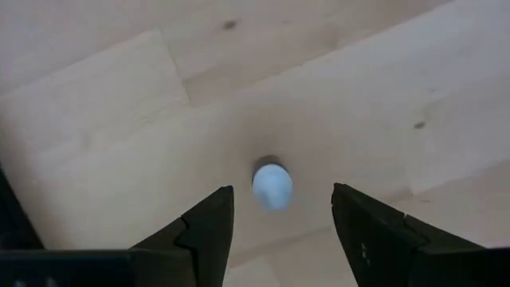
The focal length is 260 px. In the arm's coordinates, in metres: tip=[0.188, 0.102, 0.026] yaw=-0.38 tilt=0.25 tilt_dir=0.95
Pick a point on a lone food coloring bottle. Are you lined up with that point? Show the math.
Lone food coloring bottle: pixel (272, 186)
Spot straight below the gripper: (276, 182)
Error right in the image ≈ -0.002 m
Error up in the image ≈ -0.002 m
Image right, in the arm's axes = (cos(yaw), sin(yaw)) = (cos(-0.38), sin(-0.38)) = (0.929, -0.371)
Image up, in the arm's axes = (-sin(yaw), cos(yaw)) = (0.371, 0.929)
Move = error right × image right + error up × image up = -0.002 × (0.929, -0.371) + (-0.002) × (0.371, 0.929) = (-0.003, -0.001) m
New position = tip + move = (0.188, 0.102) + (-0.003, -0.001) = (0.185, 0.101) m
Distance to move = √((-0.003)² + (-0.001)²) = 0.003 m
Lined up (within 0.02 m)? 0.003 < 0.02, so yes
